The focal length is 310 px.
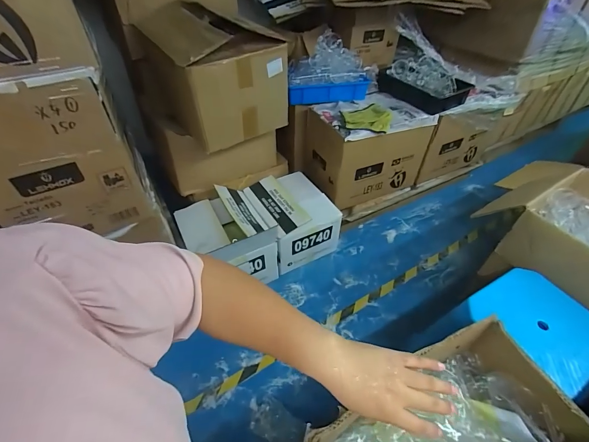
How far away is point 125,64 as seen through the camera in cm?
133.6

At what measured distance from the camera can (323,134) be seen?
1.435 meters

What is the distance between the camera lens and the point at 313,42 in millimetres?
1677

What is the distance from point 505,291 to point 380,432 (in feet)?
1.709

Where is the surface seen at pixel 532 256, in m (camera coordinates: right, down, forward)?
(0.699, 0.105, 0.905)

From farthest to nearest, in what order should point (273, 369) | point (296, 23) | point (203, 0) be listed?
point (296, 23) → point (203, 0) → point (273, 369)

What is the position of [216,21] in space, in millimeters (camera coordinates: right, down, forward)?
(-276, -709, 1094)

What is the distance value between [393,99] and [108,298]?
1656 mm

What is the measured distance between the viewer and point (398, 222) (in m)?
1.728

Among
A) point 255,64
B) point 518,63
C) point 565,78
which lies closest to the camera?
point 255,64

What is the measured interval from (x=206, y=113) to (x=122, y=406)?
3.254 feet

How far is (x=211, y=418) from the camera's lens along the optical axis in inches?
41.14

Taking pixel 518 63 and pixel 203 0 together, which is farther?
pixel 518 63

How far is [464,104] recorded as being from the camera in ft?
5.098

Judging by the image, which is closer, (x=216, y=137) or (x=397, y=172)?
(x=216, y=137)

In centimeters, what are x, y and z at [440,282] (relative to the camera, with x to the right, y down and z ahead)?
(68.3, 28.8, 143.7)

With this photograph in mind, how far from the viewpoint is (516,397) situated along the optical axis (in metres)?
0.585

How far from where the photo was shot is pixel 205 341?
3.934ft

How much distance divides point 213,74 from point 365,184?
87.5cm

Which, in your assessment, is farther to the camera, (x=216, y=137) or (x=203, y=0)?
(x=203, y=0)

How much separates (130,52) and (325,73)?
85.6cm

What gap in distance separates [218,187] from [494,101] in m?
1.480

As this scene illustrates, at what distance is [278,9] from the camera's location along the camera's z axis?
54.15 inches
